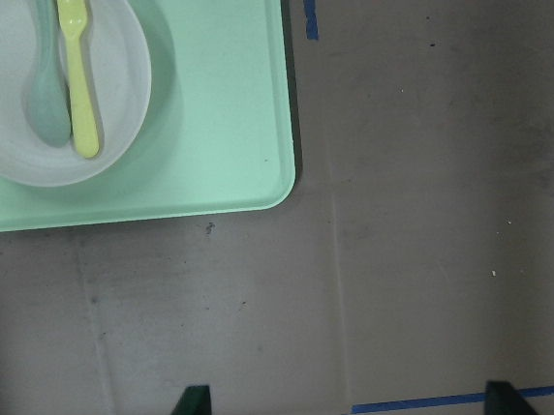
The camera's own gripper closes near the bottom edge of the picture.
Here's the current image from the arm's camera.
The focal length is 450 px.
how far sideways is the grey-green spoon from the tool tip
25.6 cm left
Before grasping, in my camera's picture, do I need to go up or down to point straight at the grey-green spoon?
Up
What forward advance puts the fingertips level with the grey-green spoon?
26.4 cm
